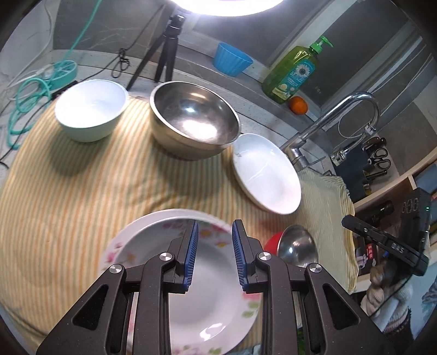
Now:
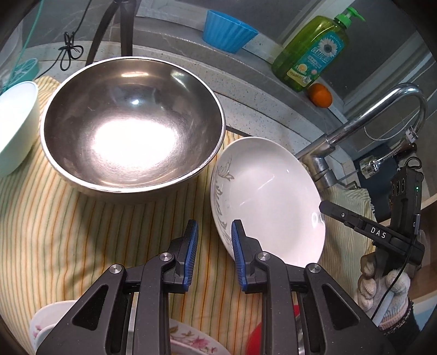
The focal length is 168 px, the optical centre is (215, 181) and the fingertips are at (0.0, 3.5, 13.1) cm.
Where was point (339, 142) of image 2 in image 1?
[315, 141]
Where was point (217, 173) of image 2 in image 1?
[234, 150]
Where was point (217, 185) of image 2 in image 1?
[234, 156]
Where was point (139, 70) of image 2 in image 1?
[189, 91]
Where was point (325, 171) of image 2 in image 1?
[299, 157]
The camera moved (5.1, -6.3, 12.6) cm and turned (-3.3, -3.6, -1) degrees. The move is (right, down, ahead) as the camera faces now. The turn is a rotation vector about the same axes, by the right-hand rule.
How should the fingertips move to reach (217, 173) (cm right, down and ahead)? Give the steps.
Match in image 1: (234, 150)
Lens distortion: small
Without the rotation = (234, 150) rotated by (3.3, 3.6, 1) degrees = (246, 140)
Parallax in y = 140 - 173 = -33 px
Pixels from centre = 140 - 181 = -41 px
Depth = (focal length * move down - pixels from centre * move ahead) / parallax = (168 * (-6.3) - (-41) * 12.6) / (-33) = (-1058.4 - (-516.6)) / (-33) = -541.8 / (-33) = 16.4 cm
Right of the camera = (x - centre x) * depth / focal length = (217 - 215) * 16.4 / 168 = 0.2 cm
Down from the camera = (y - centre y) * depth / focal length = (173 - 181) * 16.4 / 168 = -0.8 cm
From the fingertips = (right, down, depth) - fingertips = (0.2, -0.8, 16.4) - (0.0, 3.5, 13.1) = (0.2, -4.3, 3.3) cm
Between the fingers? no
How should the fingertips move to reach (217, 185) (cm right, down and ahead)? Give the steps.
Match in image 1: (234, 156)
Lens distortion: small
Without the rotation = (234, 156) rotated by (3.3, 3.6, 1) degrees = (246, 146)
Parallax in y = 146 - 185 = -39 px
Pixels from centre = 146 - 181 = -35 px
Depth = (focal length * move down - pixels from centre * move ahead) / parallax = (168 * (-6.3) - (-35) * 12.6) / (-39) = (-1058.4 - (-441)) / (-39) = -617.4 / (-39) = 15.8 cm
Right of the camera = (x - centre x) * depth / focal length = (217 - 215) * 15.8 / 168 = 0.2 cm
Down from the camera = (y - centre y) * depth / focal length = (185 - 181) * 15.8 / 168 = 0.4 cm
From the fingertips = (right, down, depth) - fingertips = (0.2, 0.4, 15.8) - (0.0, 3.5, 13.1) = (0.2, -3.1, 2.7) cm
Between the fingers? no
